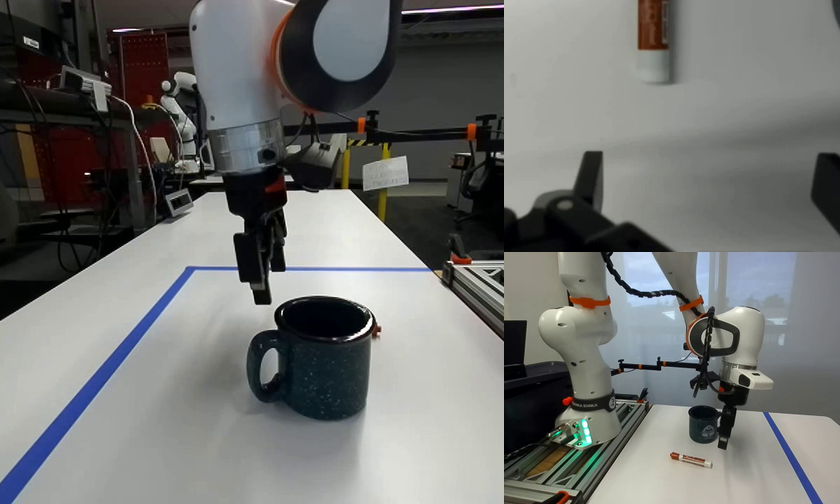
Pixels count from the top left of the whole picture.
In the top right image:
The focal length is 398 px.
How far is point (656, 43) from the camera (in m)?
0.213
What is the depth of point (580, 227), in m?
0.105
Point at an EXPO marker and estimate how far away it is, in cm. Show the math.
Position in the image: (654, 2)
Edge pixels: (637, 4), (668, 4)
Apparent size = 668 - 637 = 31 px
Physical size: about 1.6 cm
Depth = focal length * physical size / apparent size = 398 * 1.6 / 31 = 20.5 cm
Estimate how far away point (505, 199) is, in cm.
26.0
